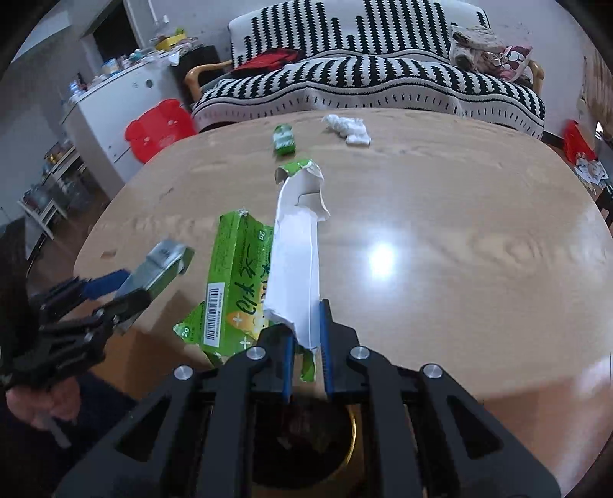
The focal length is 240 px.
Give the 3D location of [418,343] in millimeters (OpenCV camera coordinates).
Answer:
(90, 75, 165)

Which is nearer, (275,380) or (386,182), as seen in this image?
(275,380)

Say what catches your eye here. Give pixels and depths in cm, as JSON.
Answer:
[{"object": "small green wrapper", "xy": [284, 140], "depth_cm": 36.1}, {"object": "flattened green carton", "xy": [237, 275], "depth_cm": 14.5}, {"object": "wooden table", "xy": [441, 230], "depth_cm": 22.5}, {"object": "crumpled white tissue", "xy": [347, 128], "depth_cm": 35.8}]

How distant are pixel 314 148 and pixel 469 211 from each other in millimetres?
261

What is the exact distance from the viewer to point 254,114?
86.7cm

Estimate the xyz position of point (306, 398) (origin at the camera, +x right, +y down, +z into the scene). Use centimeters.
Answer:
(-0.1, 11.6, 15.9)

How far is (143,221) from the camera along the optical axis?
1.179 ft

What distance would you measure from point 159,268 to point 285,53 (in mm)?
1326

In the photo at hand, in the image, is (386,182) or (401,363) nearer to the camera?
(401,363)

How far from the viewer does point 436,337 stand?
16.4 cm

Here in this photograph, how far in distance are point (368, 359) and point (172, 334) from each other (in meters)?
0.225

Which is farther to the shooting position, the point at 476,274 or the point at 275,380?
the point at 476,274

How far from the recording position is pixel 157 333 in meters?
0.216

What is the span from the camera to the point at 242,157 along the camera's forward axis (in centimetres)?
40.4

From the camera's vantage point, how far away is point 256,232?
16.3 centimetres

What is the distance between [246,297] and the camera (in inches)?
5.71

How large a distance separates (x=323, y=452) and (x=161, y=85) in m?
1.868

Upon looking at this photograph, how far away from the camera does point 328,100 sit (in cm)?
75.9
